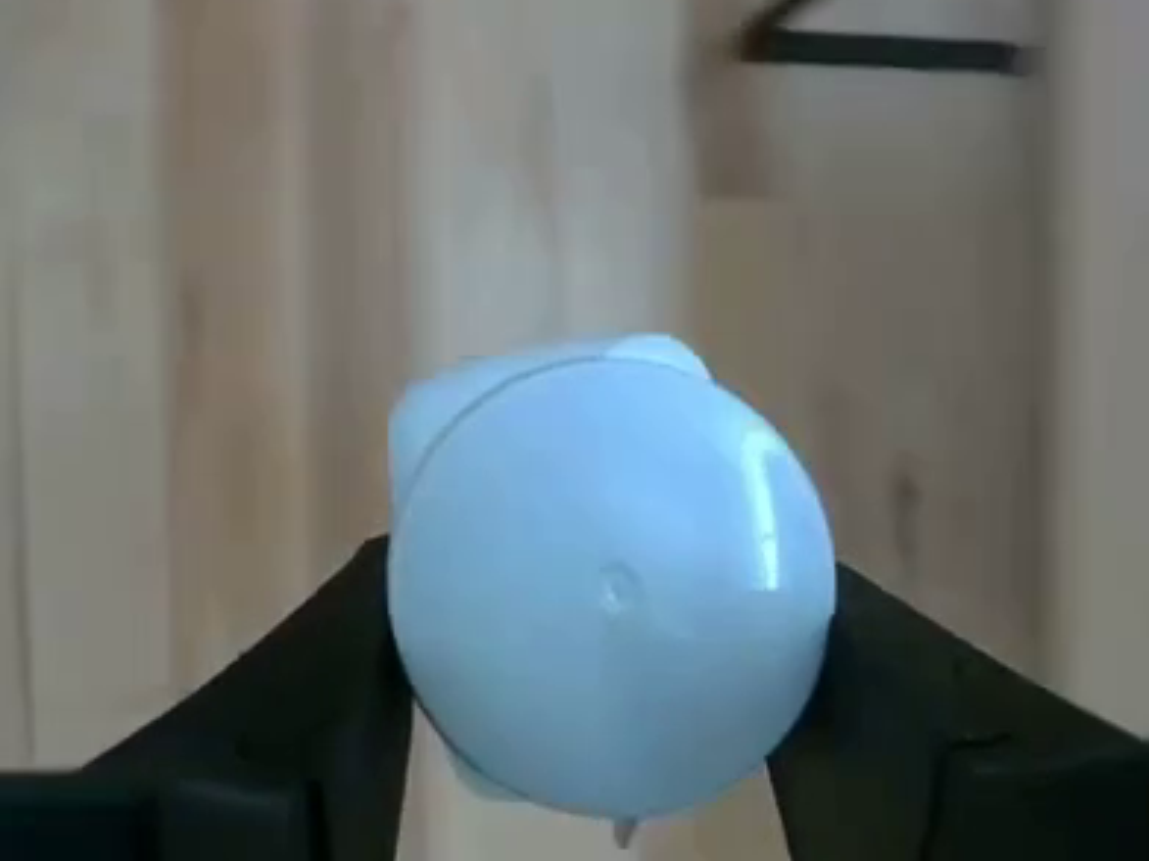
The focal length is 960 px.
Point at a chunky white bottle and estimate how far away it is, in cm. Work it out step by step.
Position in the image: (612, 565)
Endpoints: (392, 621), (831, 539)
Size in the image = √((831 − 392)² + (621 − 539)²) = 447 px
True size ≈ 4.1 cm
Depth = focal length × true size ÷ size in the image = 960 × 4.1 ÷ 447 = 8.8 cm
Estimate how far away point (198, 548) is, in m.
0.31
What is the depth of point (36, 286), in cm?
29.7
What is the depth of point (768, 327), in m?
0.33
